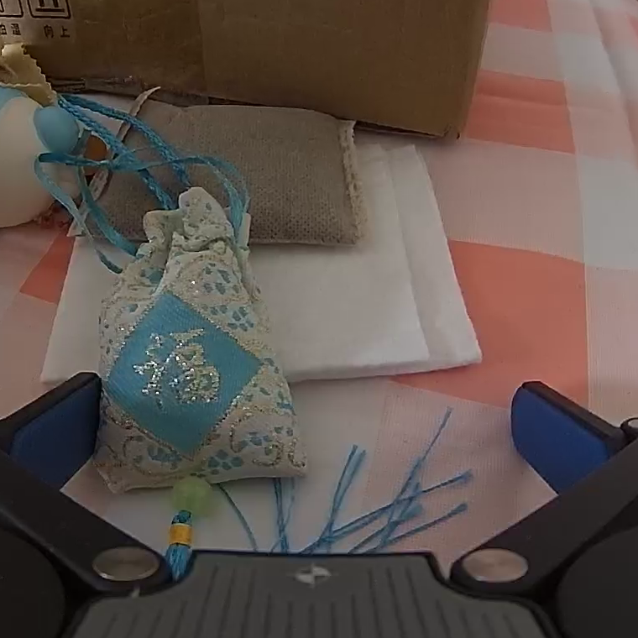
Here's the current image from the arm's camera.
- To move the pink-and-white checked cover at (x=586, y=318) toward the middle of the image, do I slide it left or right?
= left
- Which side of the image centre has room free of the blue embroidered sachet at (x=191, y=377), left or right?
= right
